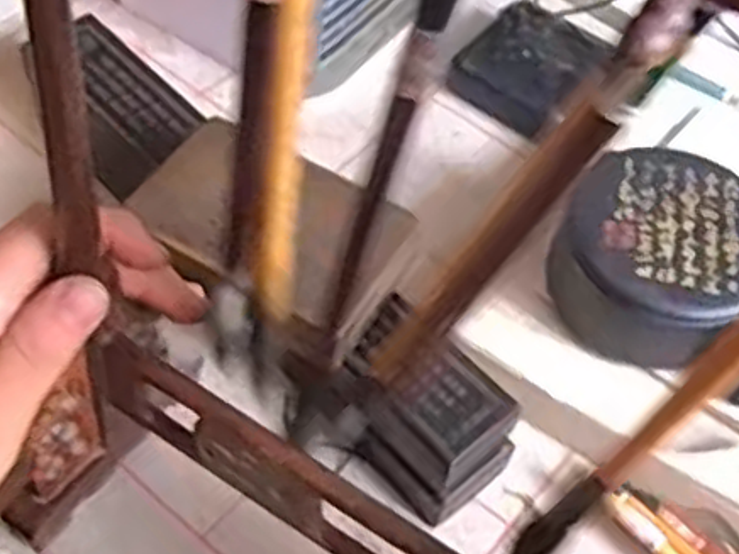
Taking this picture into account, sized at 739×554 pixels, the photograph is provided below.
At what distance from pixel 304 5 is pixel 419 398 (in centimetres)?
23.8

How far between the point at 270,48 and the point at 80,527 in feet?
0.912

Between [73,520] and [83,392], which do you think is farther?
[73,520]

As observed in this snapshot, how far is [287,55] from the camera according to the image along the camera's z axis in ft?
0.827

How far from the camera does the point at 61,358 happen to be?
13.54 inches

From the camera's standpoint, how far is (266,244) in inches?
12.81

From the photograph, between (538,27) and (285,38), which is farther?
(538,27)

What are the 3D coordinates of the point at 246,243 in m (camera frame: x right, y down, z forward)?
(-0.039, -0.011, 0.324)

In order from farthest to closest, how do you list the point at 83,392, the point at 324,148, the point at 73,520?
1. the point at 324,148
2. the point at 73,520
3. the point at 83,392

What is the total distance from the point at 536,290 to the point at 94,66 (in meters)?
0.262

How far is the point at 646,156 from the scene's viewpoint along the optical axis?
1.664 feet

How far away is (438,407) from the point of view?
0.449 m

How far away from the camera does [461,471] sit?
1.498ft

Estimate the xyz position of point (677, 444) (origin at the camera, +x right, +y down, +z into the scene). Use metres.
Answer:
(0.136, 0.074, 0.469)

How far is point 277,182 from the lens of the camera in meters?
0.301

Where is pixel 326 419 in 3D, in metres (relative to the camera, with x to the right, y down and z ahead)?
(-0.016, 0.051, 0.375)

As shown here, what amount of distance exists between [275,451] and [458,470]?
0.389 feet

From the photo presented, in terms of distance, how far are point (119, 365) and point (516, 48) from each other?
1.145ft

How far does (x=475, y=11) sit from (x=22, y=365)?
0.451 meters

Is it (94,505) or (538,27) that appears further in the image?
(538,27)

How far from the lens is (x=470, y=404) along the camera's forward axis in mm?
455

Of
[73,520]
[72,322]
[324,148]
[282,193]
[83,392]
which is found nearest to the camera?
[282,193]

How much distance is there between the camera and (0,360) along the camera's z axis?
1.106ft
